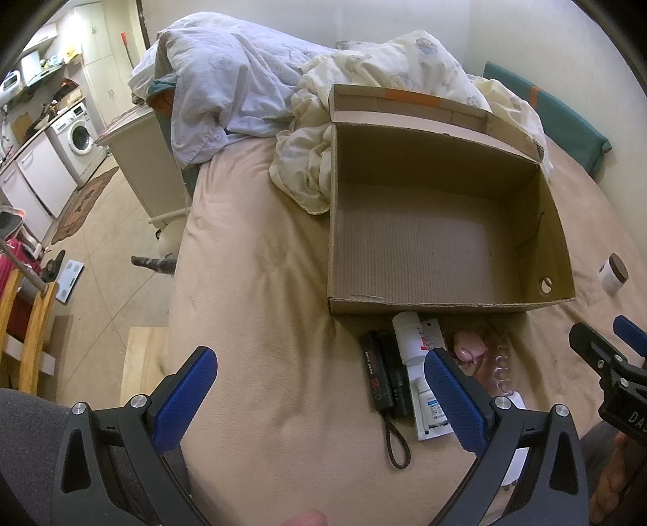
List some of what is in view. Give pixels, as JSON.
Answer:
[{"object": "washing machine", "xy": [79, 135]}]

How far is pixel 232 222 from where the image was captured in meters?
0.348

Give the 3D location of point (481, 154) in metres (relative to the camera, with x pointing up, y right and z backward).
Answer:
(0.145, 0.193, -0.230)

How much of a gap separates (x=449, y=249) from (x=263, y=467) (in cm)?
32.8

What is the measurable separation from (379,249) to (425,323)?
0.346 ft

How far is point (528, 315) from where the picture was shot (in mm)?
251

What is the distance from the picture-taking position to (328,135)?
346mm

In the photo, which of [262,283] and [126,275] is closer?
[262,283]

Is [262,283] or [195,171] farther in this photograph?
[195,171]

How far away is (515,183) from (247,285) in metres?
0.395

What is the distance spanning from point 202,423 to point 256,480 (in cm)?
8.0

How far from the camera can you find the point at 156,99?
29.9 centimetres

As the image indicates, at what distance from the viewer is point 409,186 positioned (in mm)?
316

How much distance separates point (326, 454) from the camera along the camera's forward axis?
18.8 cm

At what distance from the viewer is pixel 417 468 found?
0.173 m

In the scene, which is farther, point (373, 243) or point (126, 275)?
point (126, 275)

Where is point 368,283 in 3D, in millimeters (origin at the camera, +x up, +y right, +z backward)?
(-9, 54, -283)

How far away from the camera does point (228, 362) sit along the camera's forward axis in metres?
0.239
